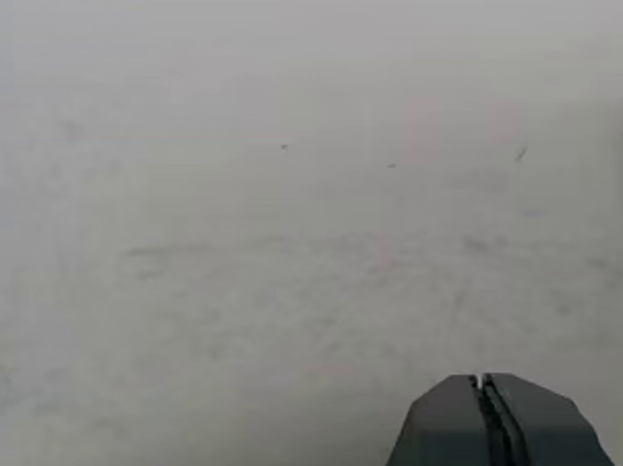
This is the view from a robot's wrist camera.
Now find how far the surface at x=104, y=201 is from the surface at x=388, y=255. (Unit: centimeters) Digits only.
6.3
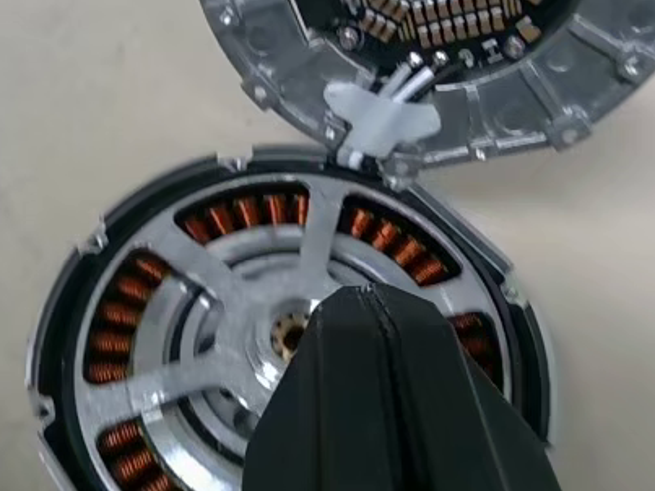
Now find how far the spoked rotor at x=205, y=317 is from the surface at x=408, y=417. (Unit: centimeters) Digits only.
6.4
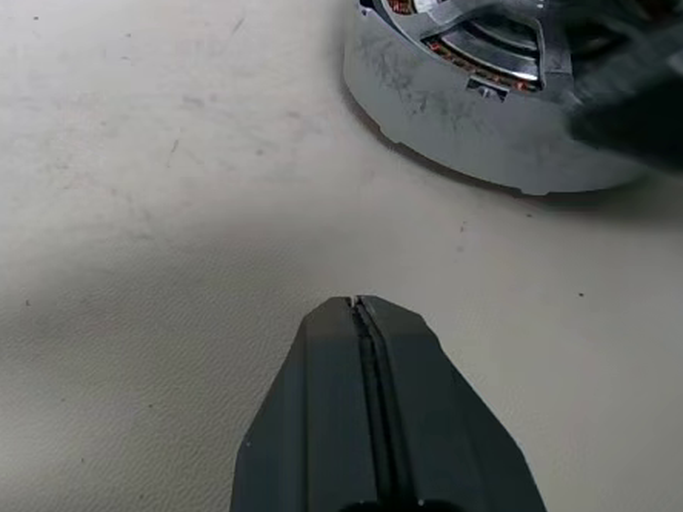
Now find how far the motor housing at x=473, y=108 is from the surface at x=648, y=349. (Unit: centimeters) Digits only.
6.0
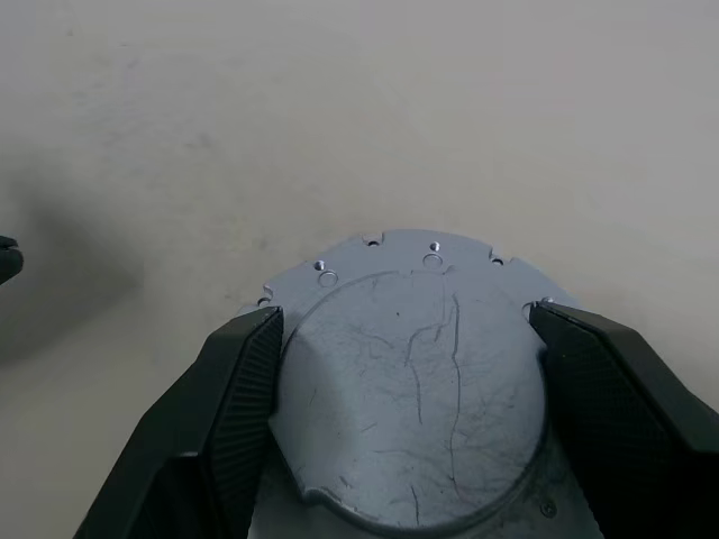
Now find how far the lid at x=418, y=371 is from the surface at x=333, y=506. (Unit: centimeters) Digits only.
2.9
